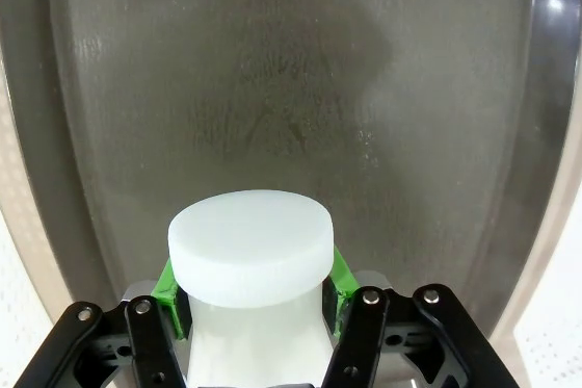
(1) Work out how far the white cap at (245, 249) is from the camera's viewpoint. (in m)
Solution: 0.116
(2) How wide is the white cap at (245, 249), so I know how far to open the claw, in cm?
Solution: 5.5
